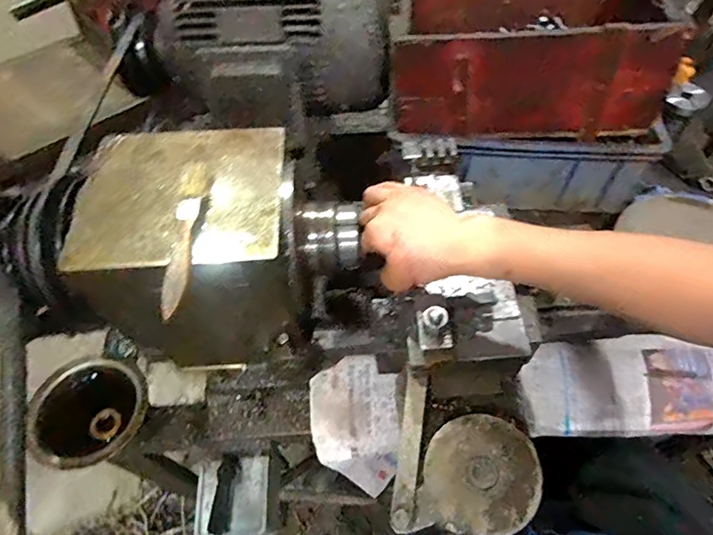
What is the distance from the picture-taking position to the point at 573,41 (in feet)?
1.825

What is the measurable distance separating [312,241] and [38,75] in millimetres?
2274

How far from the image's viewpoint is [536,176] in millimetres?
713

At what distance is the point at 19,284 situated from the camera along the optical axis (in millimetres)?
449

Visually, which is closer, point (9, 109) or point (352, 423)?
point (352, 423)

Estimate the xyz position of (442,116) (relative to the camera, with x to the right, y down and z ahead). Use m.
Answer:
(0.121, -0.207, 0.657)

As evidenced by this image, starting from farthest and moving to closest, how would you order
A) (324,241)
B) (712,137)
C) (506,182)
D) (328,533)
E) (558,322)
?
(712,137) → (328,533) → (506,182) → (558,322) → (324,241)

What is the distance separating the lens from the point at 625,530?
0.546 metres

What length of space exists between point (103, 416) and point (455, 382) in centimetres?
41.2

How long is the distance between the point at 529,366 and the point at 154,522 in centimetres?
100.3

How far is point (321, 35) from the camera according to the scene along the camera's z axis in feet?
2.105

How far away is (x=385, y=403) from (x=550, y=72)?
0.475m

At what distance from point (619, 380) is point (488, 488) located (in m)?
0.295

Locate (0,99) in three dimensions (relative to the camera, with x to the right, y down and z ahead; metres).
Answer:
(-1.451, -0.686, 2.062)

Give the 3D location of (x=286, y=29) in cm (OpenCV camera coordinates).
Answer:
(-9.0, -31.3, 64.3)

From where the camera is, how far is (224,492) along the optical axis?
0.609 meters

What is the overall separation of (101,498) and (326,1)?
138.4 cm

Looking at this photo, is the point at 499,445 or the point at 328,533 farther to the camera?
the point at 328,533

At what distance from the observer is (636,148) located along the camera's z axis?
659mm

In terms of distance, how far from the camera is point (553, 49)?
57.5cm

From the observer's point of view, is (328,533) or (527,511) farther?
(328,533)

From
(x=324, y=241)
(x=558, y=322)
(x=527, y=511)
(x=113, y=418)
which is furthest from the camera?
(x=113, y=418)

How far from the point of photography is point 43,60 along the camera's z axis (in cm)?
216.1
